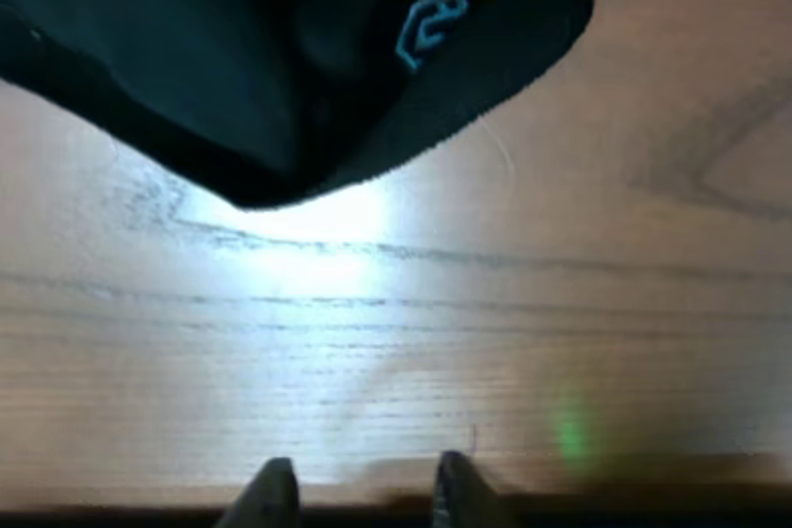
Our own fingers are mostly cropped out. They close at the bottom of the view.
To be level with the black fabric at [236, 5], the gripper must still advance 53 millimeters.
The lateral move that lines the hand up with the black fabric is 23 millimeters left.
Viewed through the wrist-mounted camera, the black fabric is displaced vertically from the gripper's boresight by 65 millimeters up.
